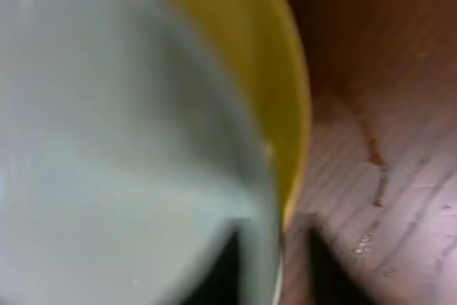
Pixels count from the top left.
- What's the fingertip-to-target distance if the target is the yellow plate at (x=273, y=73) in mm?
- Approximately 53 millimeters.
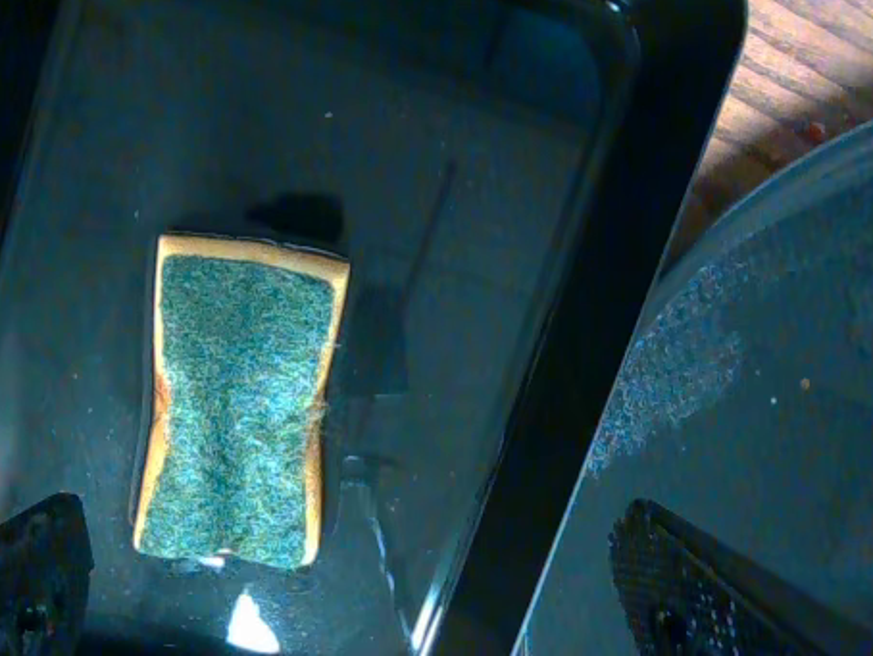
- What's the fingertip-to-target distance if the target is the sponge in mm?
- Approximately 85 millimeters.
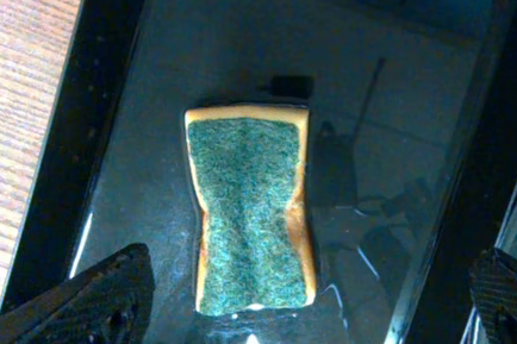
- What's the fingertip-to-target distance if the target is the green-topped sponge in mm?
- Approximately 75 millimeters.
